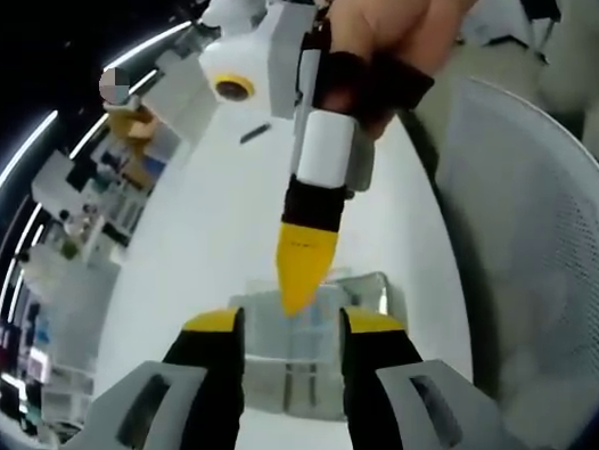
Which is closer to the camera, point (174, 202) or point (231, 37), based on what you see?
point (231, 37)

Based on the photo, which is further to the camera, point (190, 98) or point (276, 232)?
point (190, 98)

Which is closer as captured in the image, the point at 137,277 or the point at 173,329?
the point at 173,329

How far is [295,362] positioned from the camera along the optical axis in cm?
25.5

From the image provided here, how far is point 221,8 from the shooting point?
9.8cm

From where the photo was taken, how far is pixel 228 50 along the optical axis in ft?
0.349

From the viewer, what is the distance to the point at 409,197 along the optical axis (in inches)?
12.71

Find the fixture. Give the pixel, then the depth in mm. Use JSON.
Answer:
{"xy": [300, 365], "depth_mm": 258}

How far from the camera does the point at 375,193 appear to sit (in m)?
0.361

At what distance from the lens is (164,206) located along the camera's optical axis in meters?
0.892

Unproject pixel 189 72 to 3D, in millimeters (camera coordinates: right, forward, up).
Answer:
(-658, 1135, 911)

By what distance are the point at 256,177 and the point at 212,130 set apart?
669mm

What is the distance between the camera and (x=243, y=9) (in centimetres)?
10.0

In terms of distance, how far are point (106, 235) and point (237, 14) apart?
9.991ft

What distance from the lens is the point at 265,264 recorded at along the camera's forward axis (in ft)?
1.347

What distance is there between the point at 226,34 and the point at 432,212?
1.003ft

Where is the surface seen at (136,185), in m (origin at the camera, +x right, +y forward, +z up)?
(-2.811, 3.444, 0.640)
